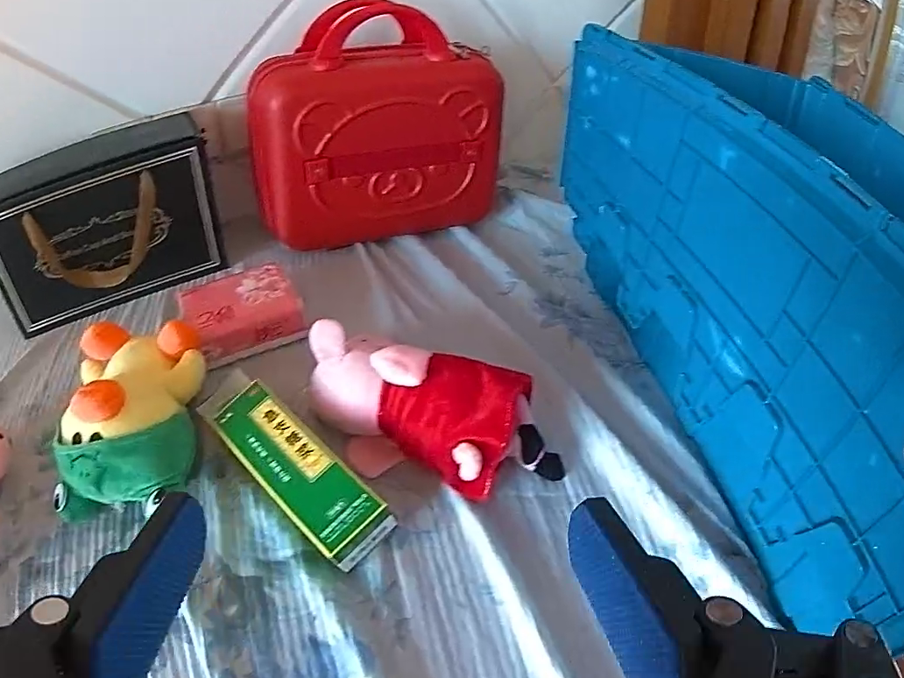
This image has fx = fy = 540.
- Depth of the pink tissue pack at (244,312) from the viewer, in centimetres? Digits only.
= 50.1
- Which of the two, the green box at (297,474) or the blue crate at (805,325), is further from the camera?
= green box
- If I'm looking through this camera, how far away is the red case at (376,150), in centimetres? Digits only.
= 56.3
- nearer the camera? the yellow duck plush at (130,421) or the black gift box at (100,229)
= yellow duck plush
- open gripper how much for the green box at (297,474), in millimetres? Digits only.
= 57
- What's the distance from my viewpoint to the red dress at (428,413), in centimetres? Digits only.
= 38.8
